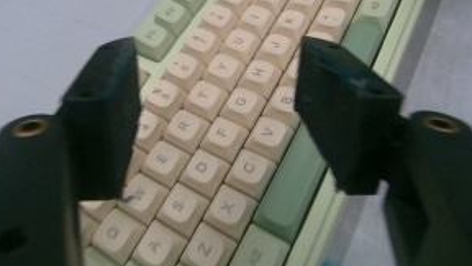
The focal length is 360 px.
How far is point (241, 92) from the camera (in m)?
0.176
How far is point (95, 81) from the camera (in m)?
0.084
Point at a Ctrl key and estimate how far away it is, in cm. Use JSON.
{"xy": [264, 248], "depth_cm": 13.7}
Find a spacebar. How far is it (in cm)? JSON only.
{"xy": [287, 199], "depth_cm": 14.5}
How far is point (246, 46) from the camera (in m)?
0.191
